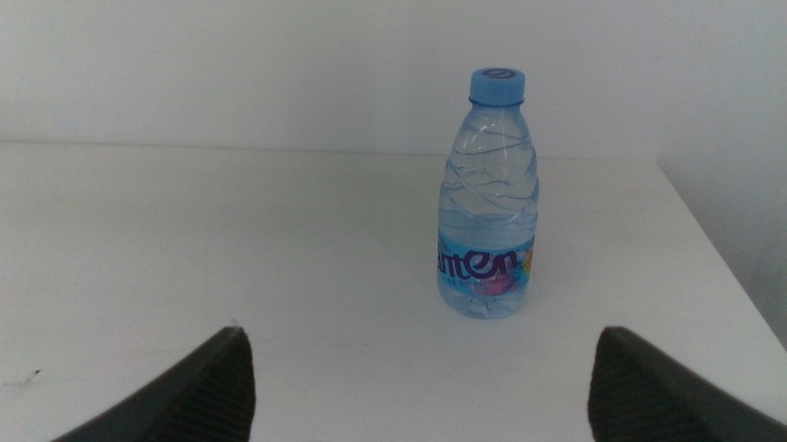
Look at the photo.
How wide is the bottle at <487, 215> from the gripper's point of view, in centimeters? 6.1cm wide.
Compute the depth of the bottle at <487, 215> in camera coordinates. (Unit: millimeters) It's 346mm away.
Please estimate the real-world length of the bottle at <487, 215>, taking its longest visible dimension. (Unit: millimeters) I'd guess 165mm.
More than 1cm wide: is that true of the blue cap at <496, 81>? Yep.
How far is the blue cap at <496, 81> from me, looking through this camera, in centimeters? About 31.3cm.
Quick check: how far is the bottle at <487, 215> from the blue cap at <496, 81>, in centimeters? About 8.2cm.
